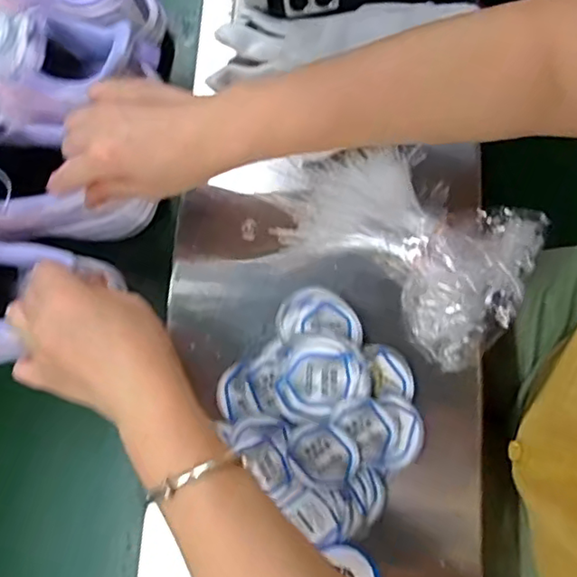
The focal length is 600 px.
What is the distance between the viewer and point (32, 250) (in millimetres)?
411

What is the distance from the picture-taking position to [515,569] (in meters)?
0.50

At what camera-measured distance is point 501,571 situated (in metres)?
0.50

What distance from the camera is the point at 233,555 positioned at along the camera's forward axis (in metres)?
0.29

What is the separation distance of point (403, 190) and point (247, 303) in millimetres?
145

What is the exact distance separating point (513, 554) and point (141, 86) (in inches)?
18.55

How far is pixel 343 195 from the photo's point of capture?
452mm

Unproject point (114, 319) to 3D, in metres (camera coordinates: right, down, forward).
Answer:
(-0.102, 0.018, 0.349)

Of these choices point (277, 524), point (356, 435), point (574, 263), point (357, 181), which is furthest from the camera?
point (574, 263)

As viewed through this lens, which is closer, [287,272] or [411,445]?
[411,445]

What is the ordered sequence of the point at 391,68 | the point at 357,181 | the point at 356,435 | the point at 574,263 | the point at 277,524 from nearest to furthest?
the point at 277,524
the point at 391,68
the point at 356,435
the point at 357,181
the point at 574,263

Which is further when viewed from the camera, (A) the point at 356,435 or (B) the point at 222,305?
(B) the point at 222,305

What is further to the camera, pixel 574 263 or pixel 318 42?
pixel 574 263

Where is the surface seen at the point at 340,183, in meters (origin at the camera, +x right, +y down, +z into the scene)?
(0.040, -0.080, 0.455)

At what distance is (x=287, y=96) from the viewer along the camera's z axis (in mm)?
357

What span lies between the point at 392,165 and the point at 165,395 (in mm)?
240

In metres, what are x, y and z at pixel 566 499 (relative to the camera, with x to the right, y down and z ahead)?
(0.152, 0.116, 0.326)

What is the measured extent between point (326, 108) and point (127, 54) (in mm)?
165

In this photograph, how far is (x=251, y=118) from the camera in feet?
1.19

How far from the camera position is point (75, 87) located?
44.2cm

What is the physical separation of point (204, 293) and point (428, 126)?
0.681 feet

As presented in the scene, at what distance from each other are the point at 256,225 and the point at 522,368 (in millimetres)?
279

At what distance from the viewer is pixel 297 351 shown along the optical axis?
1.358 feet
